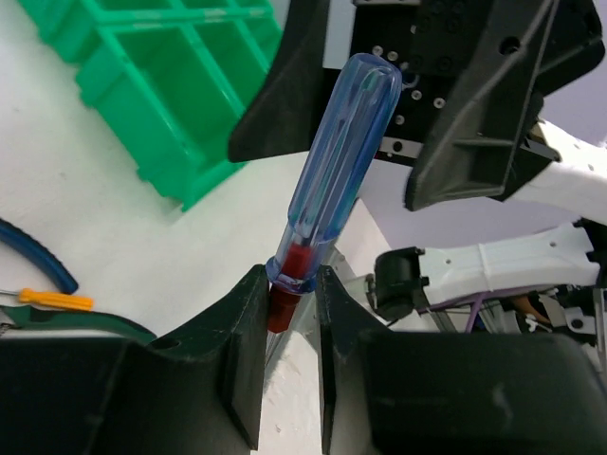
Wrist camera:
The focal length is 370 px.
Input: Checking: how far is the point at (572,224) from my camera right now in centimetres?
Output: 42.9
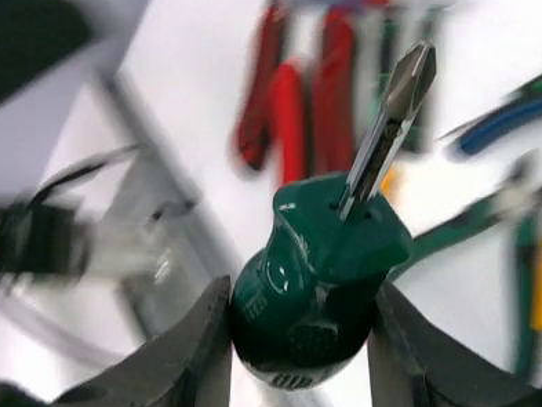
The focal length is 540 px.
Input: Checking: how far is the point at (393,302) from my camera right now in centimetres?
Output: 11.9
